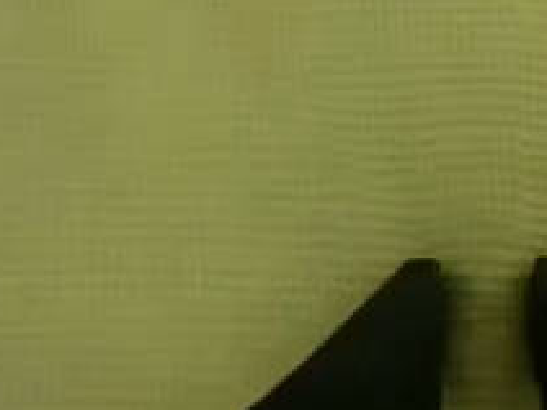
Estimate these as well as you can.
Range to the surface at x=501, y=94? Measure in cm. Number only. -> 10.7
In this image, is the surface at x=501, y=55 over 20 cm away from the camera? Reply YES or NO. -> NO
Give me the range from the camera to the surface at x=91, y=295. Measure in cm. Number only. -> 11.1
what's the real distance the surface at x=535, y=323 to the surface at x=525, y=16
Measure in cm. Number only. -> 4.2
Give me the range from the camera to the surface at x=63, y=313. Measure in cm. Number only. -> 11.1
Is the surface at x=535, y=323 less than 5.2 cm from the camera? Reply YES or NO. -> NO
